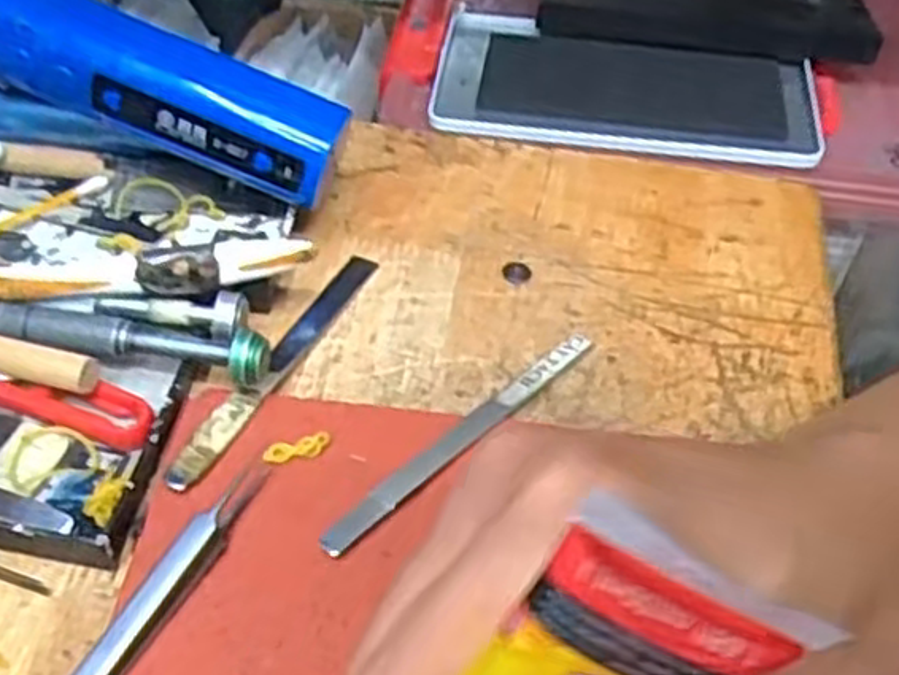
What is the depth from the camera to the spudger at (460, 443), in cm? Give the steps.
Edge pixels: (322, 551), (582, 337)
Real size across the line of sight ≈ 10.9 cm
Apparent size = √((582 - 322)² + (551 - 337)²) = 337 px
Focal length ≈ 1050 px
Depth = focal length × real size / apparent size = 1050 × 10.9 / 337 = 34.0 cm
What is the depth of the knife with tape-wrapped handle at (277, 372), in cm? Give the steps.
Edge pixels: (366, 258), (169, 488)
Real size across the line of sight ≈ 10.3 cm
Apparent size = √((366 - 169)² + (488 - 258)²) = 303 px
Depth = focal length × real size / apparent size = 1050 × 10.3 / 303 = 35.7 cm
